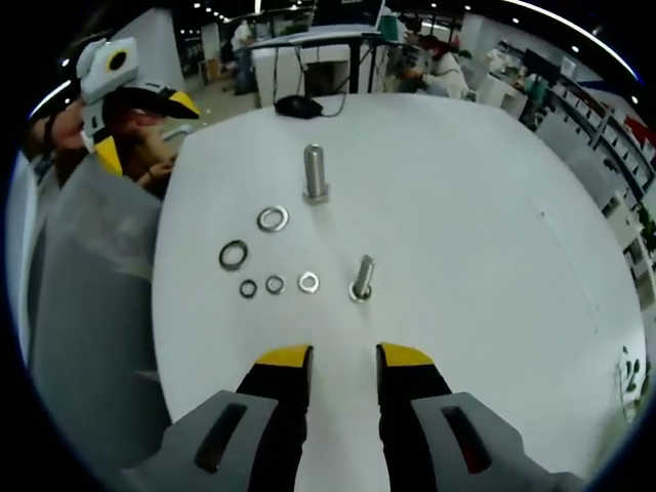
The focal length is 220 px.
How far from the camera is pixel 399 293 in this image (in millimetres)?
189

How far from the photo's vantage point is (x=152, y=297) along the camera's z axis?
0.586ft

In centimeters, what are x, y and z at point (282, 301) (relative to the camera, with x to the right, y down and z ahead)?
(-4.7, 4.6, 18.4)

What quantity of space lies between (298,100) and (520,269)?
1.558ft

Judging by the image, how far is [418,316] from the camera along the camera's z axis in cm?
17.7

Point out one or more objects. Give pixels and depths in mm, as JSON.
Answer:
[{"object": "small washers", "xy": [275, 284], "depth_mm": 193}, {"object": "small upright bolt", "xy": [361, 278], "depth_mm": 158}]

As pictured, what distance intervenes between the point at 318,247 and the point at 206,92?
535.5 centimetres

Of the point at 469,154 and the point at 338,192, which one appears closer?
the point at 338,192

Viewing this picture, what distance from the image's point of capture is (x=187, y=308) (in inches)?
6.90

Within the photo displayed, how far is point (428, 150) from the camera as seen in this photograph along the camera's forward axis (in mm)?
318

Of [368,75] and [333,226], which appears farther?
[368,75]

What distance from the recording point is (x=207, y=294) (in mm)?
184

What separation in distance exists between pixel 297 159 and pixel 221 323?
237 mm

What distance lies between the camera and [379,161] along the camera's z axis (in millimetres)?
292

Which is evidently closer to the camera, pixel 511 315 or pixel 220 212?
pixel 511 315

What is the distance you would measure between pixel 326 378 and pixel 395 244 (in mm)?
143

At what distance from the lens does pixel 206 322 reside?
0.557ft

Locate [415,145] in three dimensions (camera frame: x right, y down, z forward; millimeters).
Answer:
(136, -180, 324)
